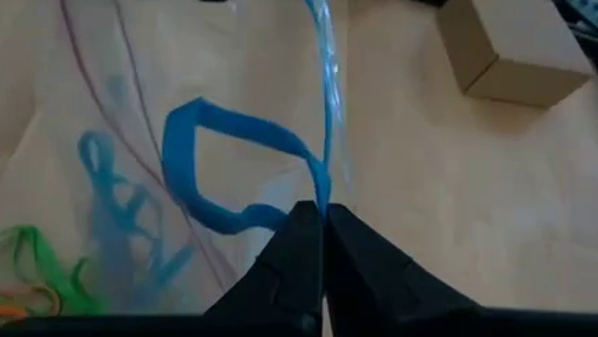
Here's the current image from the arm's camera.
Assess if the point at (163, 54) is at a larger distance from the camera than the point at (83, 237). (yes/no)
Yes.
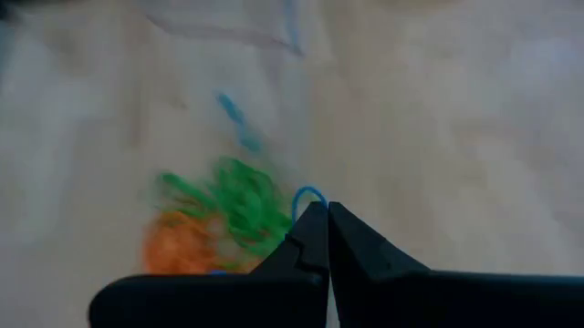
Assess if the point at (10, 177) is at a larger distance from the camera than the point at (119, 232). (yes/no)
Yes.
